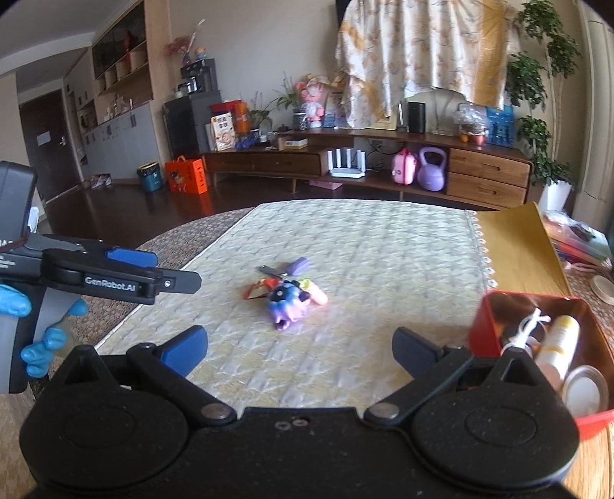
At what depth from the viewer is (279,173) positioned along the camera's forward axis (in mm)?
2079

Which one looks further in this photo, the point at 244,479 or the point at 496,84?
the point at 496,84

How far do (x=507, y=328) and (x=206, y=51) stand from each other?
3.021 metres

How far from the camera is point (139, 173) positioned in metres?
2.642

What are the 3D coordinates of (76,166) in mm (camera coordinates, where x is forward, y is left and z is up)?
(3901, 4223, 1806)

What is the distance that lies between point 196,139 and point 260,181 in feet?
2.365

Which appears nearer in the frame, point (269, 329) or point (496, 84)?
point (269, 329)

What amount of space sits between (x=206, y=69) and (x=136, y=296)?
2813 millimetres

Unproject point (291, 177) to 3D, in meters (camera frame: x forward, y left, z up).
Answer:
(2.047, 0.076, 0.627)

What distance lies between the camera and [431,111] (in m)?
1.602

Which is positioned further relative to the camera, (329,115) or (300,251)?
(329,115)

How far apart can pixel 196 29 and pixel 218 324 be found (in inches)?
118.21

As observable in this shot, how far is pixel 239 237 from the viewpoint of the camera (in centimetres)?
59.5

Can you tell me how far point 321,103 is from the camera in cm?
191.1

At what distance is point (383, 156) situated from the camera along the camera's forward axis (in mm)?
1913

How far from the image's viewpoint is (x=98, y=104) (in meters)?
2.993

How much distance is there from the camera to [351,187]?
210.5 centimetres
